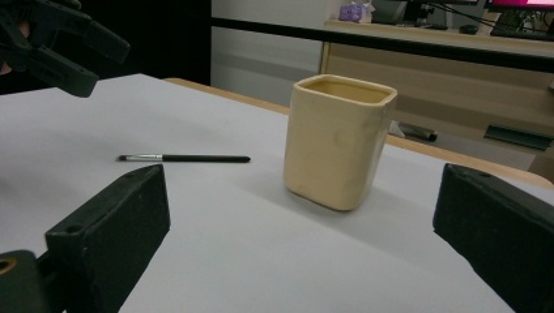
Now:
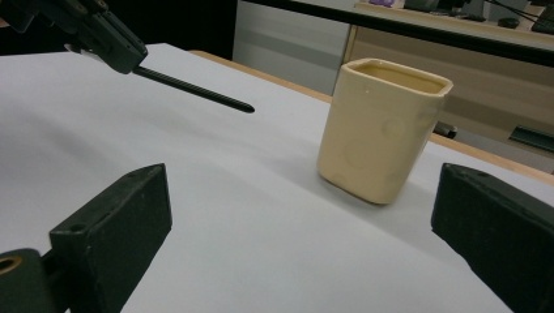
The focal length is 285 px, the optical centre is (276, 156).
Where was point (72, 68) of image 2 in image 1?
[44, 105]
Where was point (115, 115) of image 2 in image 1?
[87, 148]
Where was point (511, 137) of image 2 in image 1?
[485, 135]
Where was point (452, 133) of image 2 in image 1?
[433, 136]
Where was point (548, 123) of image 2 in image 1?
[516, 119]
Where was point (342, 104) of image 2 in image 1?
[297, 120]
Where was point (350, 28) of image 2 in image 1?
[323, 44]
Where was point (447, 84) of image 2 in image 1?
[391, 93]
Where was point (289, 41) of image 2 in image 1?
[266, 61]
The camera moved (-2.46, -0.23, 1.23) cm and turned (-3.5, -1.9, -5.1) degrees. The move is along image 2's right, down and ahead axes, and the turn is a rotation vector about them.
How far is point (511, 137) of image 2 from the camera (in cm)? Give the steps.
Same point in image 1: (485, 135)
Lens distortion: small
With the camera's turn undone = (485, 135) rotated by (3.5, 1.9, 5.1) degrees = (503, 136)
Disparity in x = 503 − 511 = -8 px, too small to triangulate
Estimated depth ≈ 117.6 cm
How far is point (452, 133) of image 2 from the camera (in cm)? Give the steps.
Same point in image 1: (433, 136)
Lens distortion: small
With the camera's turn undone = (433, 136) rotated by (3.5, 1.9, 5.1) degrees = (448, 133)
Disparity in x = 448 − 452 = -4 px, too small to triangulate
Estimated depth ≈ 191.0 cm
